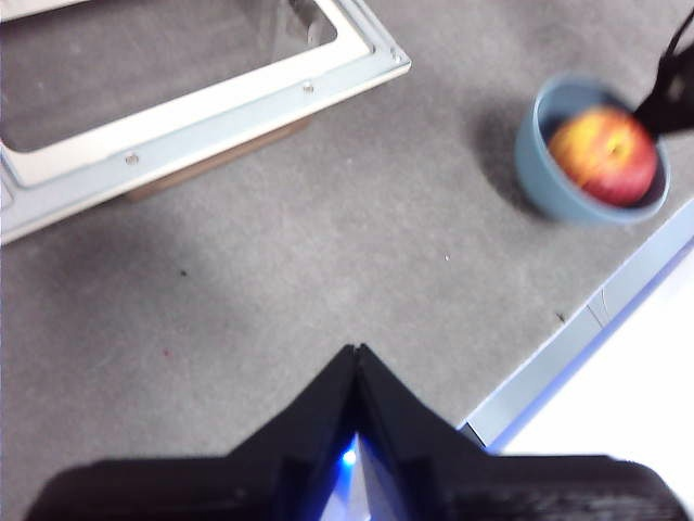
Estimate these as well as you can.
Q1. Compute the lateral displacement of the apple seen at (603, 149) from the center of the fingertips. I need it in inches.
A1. 7.0 in right to line up with the apple seen at (603, 149).

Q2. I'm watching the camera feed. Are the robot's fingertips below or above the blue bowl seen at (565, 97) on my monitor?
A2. The robot's fingertips appear below the blue bowl seen at (565, 97) in the photo.

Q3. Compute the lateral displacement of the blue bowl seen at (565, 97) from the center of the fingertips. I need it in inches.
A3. 6.5 in right to line up with the blue bowl seen at (565, 97).

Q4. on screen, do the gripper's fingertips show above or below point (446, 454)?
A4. In the photo, the gripper's fingertips are above point (446, 454).

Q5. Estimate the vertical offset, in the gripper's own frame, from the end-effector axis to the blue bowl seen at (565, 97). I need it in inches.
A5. The up/down offset of the blue bowl seen at (565, 97) from the tool axis, in the end effector's frame, is 2.2 in up.

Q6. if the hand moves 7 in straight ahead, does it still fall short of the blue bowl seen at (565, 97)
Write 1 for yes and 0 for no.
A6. 1

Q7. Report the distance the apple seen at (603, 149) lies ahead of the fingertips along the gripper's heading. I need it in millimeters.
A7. 260 mm from the fingertips.

